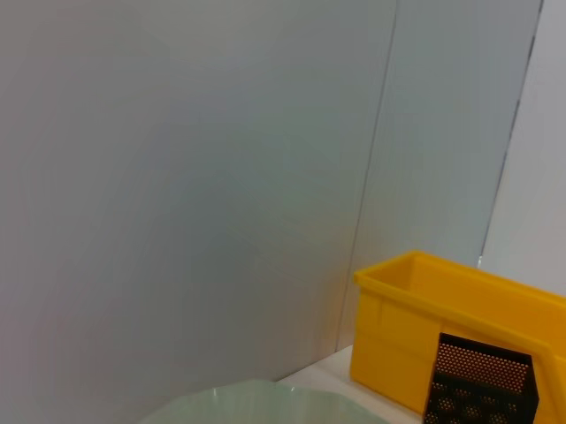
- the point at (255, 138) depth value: 430 millimeters
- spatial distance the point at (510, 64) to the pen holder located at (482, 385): 573 millimeters
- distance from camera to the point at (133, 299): 382 millimeters
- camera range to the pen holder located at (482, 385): 379 millimeters
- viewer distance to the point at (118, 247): 360 millimeters
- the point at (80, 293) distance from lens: 349 millimeters
